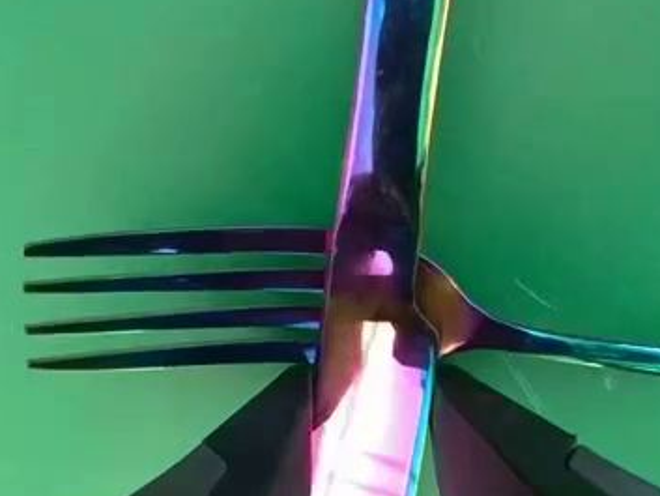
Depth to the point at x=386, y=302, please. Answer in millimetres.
The camera is 95 millimetres from the point at x=386, y=302.
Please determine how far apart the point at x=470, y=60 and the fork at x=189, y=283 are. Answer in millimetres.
55 millimetres
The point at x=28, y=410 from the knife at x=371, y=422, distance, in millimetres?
Around 60 millimetres, point to point.
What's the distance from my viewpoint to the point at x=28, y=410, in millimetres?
104 millimetres.
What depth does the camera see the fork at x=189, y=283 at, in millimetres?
The fork at x=189, y=283 sits about 100 millimetres away.
